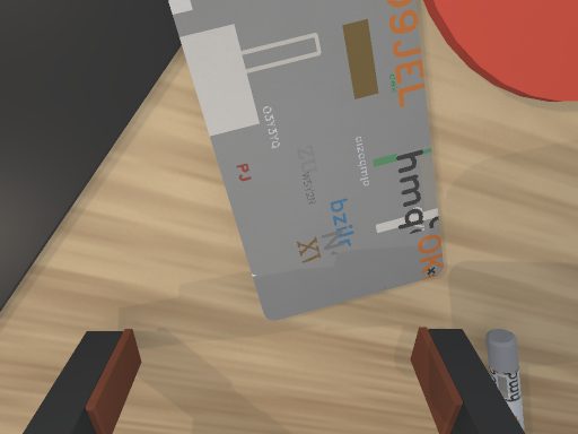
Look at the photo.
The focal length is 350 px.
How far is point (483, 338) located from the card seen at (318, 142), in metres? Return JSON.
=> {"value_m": 0.087}
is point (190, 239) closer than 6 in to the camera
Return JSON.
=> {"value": true}
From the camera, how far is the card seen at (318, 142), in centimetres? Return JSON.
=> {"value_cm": 8.7}
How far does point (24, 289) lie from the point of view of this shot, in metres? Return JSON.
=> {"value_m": 0.093}
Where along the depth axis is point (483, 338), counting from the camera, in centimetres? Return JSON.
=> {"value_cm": 11.6}
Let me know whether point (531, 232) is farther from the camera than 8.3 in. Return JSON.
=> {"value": false}
